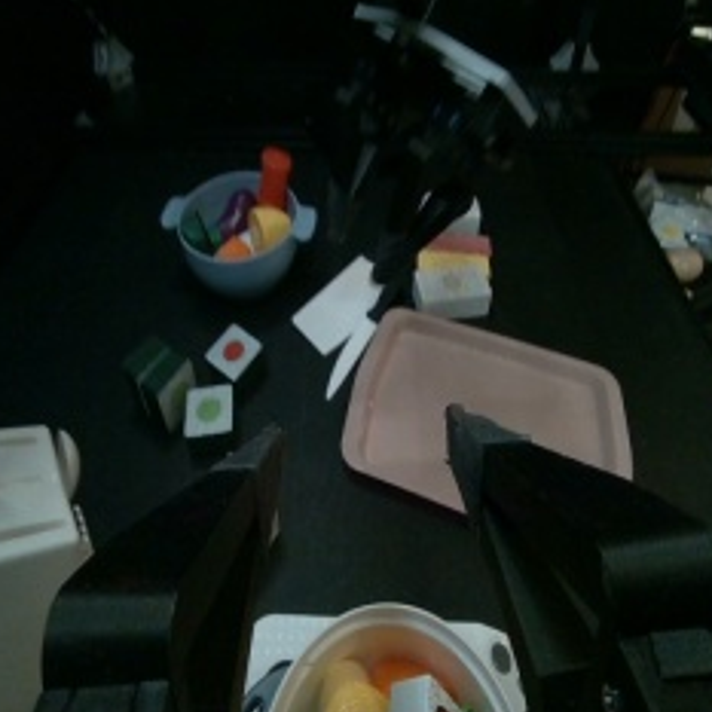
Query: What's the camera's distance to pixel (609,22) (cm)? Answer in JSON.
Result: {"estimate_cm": 80.0}
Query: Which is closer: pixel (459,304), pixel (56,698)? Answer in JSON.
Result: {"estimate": "pixel (56,698)"}
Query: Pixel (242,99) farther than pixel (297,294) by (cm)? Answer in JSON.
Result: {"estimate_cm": 25.1}
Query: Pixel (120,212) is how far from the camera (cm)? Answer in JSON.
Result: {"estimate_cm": 60.1}
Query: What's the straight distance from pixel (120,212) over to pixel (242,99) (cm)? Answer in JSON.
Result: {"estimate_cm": 26.7}
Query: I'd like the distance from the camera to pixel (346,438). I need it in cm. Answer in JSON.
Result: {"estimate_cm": 40.5}
